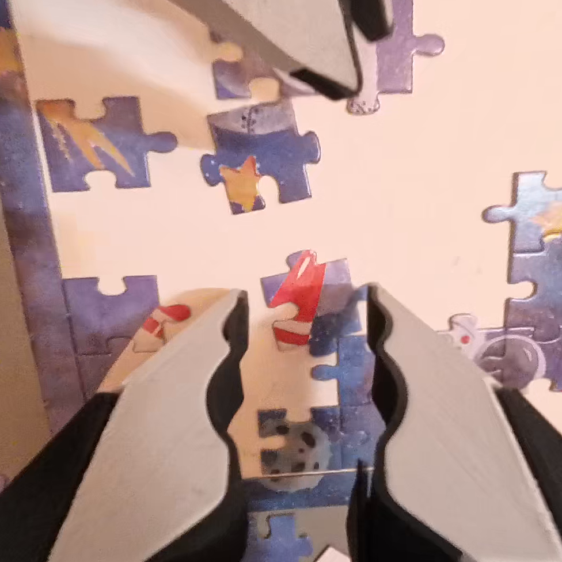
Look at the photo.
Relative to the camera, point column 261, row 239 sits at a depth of 6.5 in.
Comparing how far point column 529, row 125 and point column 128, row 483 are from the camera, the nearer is point column 128, row 483.
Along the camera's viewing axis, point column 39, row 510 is 2.7 in out.
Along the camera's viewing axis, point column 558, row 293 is 6.4 in out.
